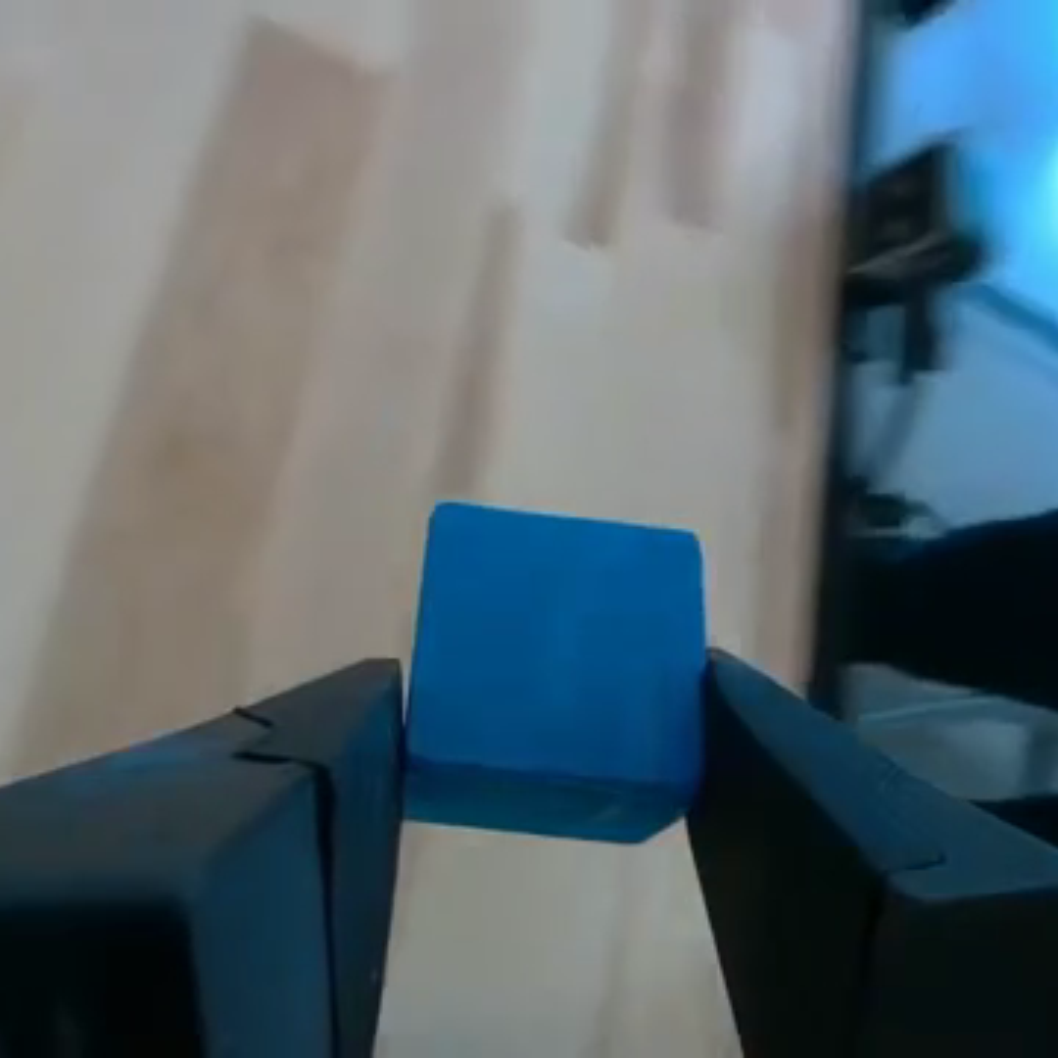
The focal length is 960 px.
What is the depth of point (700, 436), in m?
0.33
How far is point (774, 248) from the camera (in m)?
0.36
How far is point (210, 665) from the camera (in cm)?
24.3
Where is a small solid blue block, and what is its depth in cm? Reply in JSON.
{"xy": [556, 677], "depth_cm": 9.2}
